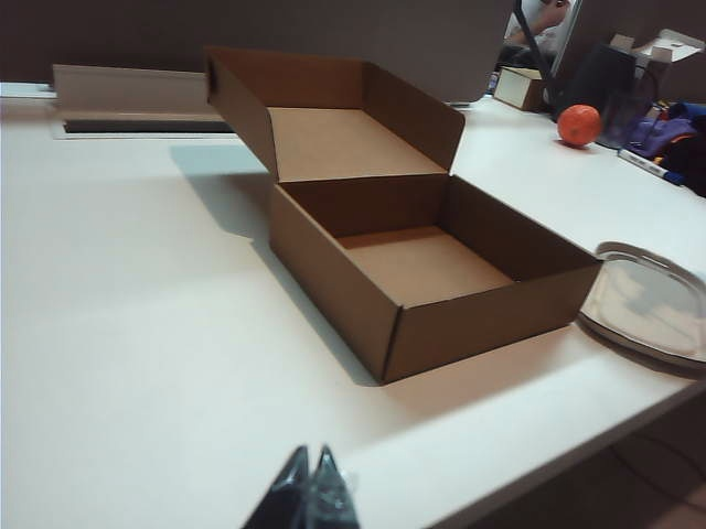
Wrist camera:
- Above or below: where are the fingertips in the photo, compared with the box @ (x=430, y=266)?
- The fingertips appear below the box @ (x=430, y=266) in the photo.
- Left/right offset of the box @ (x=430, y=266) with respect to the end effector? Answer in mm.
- Roughly 70 millimetres right.
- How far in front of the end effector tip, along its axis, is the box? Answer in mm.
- Close to 346 millimetres.
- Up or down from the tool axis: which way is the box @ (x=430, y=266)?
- Shift down.
